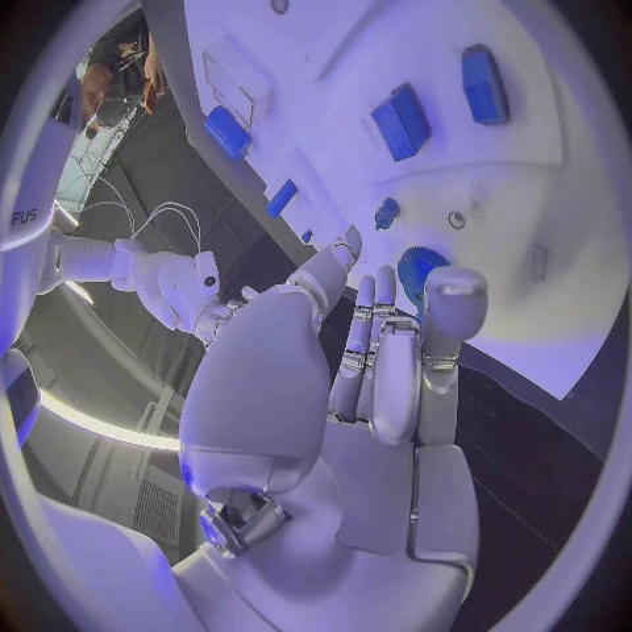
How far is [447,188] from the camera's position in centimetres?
7.5

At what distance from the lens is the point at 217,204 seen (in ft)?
3.171

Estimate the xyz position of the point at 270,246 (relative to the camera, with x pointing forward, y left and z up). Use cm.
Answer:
(118.2, 34.5, 39.3)

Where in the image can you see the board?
(527, 196)

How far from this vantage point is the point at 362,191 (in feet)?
0.423

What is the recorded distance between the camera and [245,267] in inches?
45.21

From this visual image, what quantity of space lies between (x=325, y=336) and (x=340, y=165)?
99.6 cm

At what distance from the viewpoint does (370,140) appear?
0.084 meters

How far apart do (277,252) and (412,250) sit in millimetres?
1191

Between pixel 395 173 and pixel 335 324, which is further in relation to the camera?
pixel 335 324

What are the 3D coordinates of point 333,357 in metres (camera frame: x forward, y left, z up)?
(0.981, -0.077, -0.181)

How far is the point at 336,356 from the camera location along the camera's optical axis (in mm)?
976

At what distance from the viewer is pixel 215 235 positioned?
100.3 cm

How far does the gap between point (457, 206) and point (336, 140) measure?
8.8 centimetres

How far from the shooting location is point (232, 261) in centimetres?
109.7

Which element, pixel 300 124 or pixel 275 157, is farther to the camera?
pixel 275 157

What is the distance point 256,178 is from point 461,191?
346 millimetres

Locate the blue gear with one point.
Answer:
(419, 270)

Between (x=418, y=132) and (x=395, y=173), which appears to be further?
(x=395, y=173)
